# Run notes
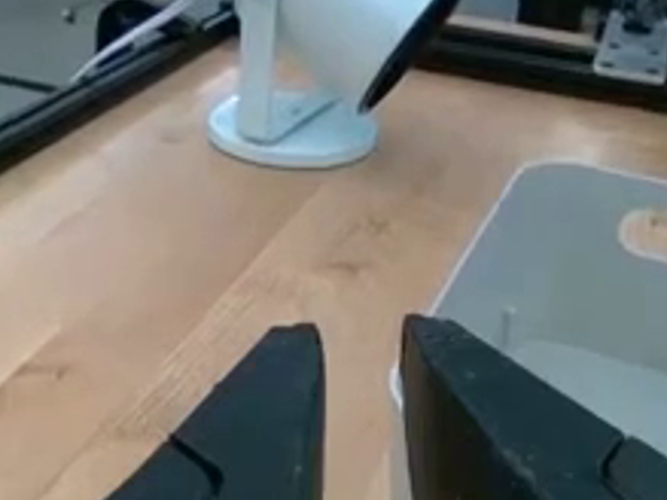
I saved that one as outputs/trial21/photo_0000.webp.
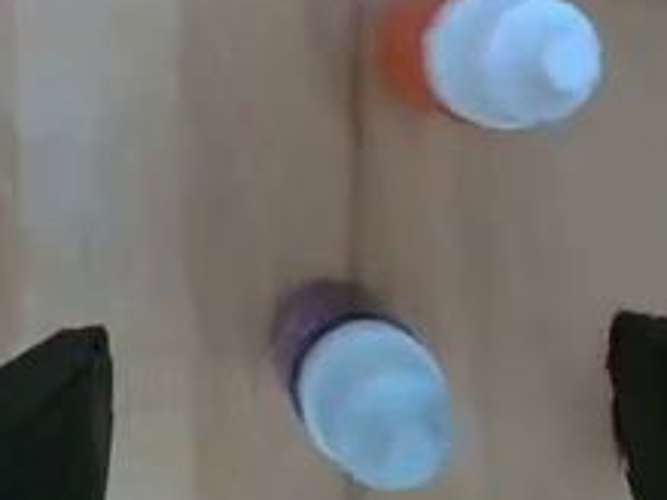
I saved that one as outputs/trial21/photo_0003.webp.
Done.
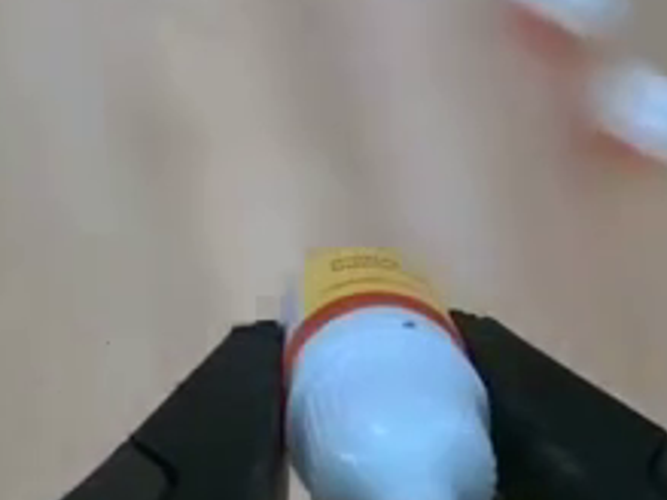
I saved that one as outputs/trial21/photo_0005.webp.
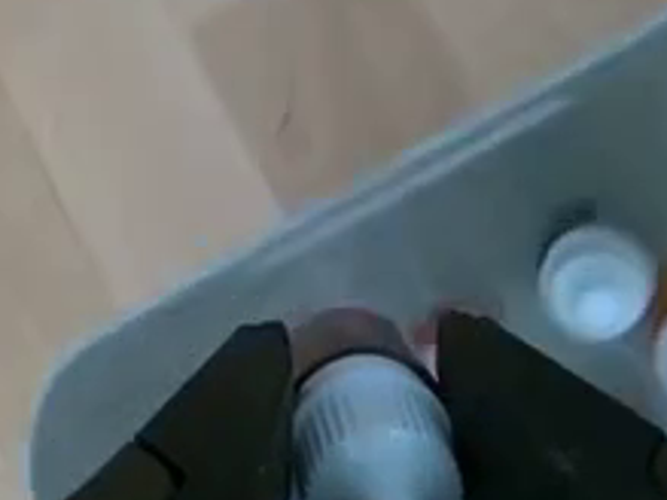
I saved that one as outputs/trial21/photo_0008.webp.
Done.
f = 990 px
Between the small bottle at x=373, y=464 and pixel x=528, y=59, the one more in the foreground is the small bottle at x=373, y=464.
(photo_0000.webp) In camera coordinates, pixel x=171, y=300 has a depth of 17.1 inches.
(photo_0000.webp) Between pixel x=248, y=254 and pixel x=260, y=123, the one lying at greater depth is pixel x=260, y=123.
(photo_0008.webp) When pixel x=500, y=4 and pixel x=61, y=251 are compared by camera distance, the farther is pixel x=61, y=251.
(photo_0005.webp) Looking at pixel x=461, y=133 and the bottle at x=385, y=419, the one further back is pixel x=461, y=133.
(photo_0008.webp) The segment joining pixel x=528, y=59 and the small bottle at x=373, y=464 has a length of 5.3 inches.
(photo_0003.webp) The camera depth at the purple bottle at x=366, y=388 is 4.6 inches.
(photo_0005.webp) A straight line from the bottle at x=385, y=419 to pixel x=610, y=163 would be 8.4 inches long.
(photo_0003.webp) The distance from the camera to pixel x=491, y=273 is 6.1 inches.
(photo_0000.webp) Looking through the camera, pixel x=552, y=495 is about 2.7 inches away.
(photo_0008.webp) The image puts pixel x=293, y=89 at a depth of 8.4 inches.
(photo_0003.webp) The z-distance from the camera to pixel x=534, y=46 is 4.1 inches.
